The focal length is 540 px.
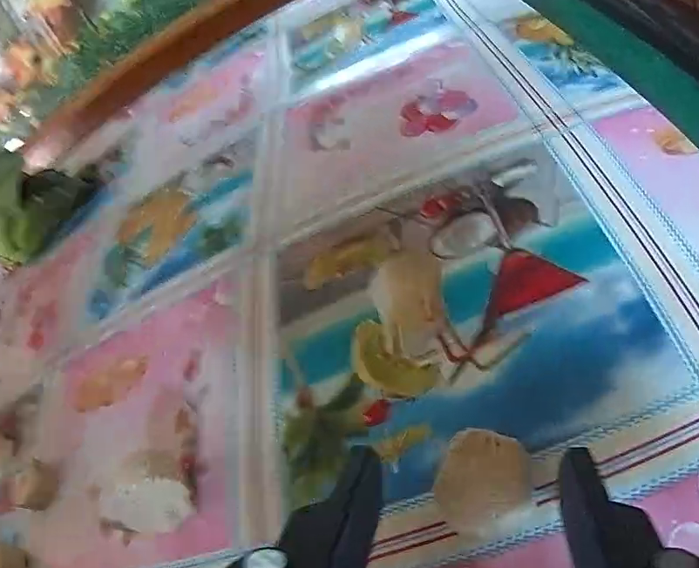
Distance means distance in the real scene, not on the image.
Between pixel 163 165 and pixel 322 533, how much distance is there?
36.8 centimetres

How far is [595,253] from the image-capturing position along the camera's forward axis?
0.521 ft

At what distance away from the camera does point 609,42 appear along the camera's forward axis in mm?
242

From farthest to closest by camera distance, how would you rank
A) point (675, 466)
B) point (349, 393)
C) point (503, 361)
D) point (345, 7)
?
point (345, 7)
point (349, 393)
point (503, 361)
point (675, 466)

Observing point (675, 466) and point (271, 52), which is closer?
point (675, 466)

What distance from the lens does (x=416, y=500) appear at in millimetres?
135

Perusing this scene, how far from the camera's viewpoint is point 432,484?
5.34 inches

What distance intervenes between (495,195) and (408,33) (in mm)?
214

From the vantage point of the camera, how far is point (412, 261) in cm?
19.6

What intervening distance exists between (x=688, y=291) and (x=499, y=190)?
86 millimetres

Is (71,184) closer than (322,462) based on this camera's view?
No

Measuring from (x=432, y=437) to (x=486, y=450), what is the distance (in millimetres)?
25

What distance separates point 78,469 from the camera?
21.7 centimetres

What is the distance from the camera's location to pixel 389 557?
12.8cm

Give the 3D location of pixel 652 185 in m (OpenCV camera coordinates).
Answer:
(0.105, -0.037, 0.165)

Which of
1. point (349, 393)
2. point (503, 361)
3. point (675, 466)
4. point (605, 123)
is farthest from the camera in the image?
point (605, 123)

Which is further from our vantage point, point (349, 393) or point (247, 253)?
point (247, 253)

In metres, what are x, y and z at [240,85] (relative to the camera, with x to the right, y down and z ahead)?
(-0.097, -0.164, 0.425)

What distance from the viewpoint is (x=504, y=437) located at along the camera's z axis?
0.123 m

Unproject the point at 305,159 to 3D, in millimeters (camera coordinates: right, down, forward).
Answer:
(-26, -67, 288)

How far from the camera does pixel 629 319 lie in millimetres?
137

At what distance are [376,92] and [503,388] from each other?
0.716 feet

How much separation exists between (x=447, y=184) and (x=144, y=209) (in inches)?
9.26
